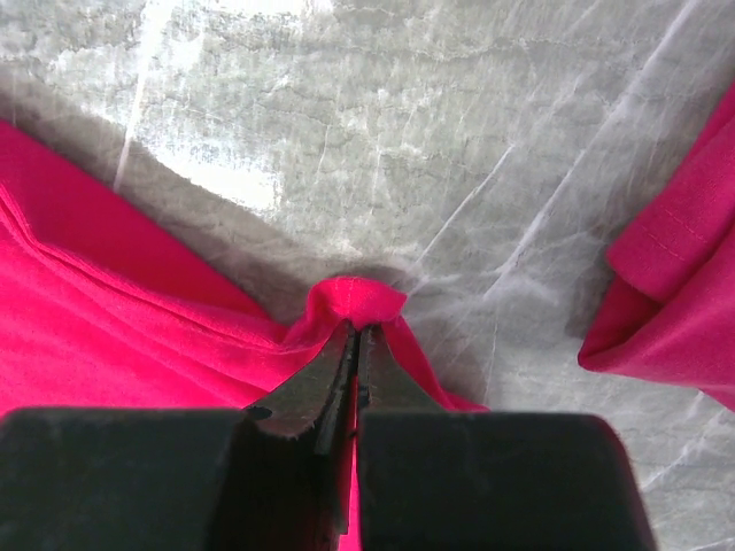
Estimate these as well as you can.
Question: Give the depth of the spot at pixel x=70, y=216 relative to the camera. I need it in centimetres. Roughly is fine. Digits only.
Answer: 13

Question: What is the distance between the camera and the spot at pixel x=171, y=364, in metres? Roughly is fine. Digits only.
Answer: 0.16

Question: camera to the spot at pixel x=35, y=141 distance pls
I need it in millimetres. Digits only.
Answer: 130

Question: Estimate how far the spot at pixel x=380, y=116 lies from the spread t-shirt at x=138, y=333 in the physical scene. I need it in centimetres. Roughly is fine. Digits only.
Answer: 11

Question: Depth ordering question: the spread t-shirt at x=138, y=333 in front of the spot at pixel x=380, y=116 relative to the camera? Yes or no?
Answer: no

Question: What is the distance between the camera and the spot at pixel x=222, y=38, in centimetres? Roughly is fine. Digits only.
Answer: 12

